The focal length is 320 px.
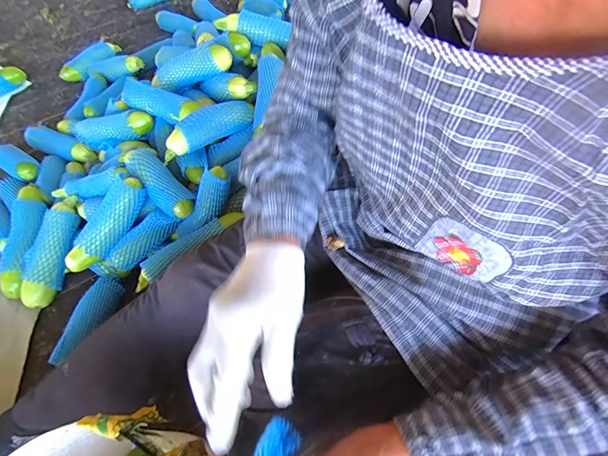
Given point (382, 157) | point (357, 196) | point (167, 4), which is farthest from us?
point (167, 4)

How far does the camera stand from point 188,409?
0.606 m

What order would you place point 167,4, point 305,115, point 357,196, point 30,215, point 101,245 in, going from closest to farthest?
point 305,115 < point 357,196 < point 101,245 < point 30,215 < point 167,4

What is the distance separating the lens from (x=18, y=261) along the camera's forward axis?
69.5cm

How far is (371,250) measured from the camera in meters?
0.432

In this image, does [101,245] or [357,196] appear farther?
[101,245]

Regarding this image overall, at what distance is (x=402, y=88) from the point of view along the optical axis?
0.204 meters

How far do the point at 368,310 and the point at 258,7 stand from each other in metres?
1.329

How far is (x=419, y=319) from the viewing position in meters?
0.349

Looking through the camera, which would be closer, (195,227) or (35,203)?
(195,227)

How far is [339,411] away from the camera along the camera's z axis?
1.180 feet

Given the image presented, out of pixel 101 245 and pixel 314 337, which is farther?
pixel 101 245

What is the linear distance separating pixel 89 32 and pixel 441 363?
176.7 cm

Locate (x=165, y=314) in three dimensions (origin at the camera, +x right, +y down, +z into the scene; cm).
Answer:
(-18.7, 11.7, 42.6)

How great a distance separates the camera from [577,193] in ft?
0.615

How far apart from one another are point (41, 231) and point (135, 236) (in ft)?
0.794

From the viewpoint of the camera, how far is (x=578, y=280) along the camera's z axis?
25.6cm

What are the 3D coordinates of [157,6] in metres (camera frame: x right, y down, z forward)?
(-0.648, -0.978, 1.393)

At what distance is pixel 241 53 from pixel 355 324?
75.9cm

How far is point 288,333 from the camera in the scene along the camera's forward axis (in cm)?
27.5

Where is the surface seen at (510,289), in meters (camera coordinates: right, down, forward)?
(0.177, 0.053, 0.271)

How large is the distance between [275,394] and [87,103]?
110.0 centimetres

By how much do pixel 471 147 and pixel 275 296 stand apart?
0.190 m
